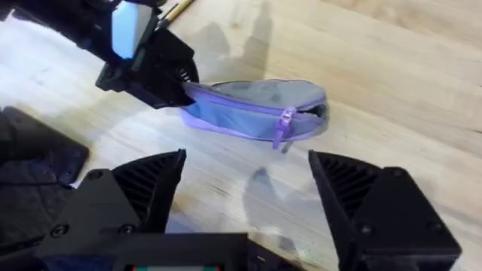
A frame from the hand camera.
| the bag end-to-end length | 21.4 centimetres |
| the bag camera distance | 34.4 centimetres |
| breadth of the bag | 8.3 centimetres |
